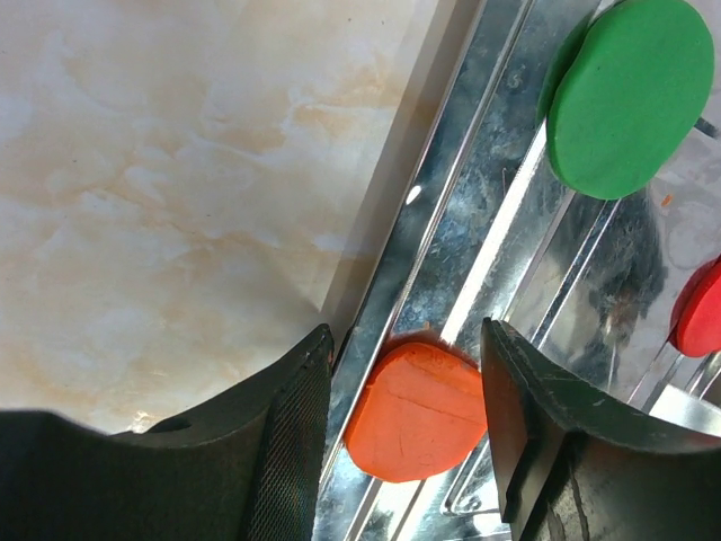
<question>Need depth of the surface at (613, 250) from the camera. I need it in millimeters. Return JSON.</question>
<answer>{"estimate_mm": 182}</answer>
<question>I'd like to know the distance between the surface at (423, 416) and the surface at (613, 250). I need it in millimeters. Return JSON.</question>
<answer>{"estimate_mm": 98}</answer>
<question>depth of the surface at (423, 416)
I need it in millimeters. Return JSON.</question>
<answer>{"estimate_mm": 175}</answer>
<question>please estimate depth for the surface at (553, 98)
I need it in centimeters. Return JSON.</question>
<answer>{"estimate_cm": 14.2}</answer>
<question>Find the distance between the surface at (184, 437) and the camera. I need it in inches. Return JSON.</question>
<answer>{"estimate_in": 2.6}</answer>
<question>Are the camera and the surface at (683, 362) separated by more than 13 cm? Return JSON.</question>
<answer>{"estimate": true}</answer>
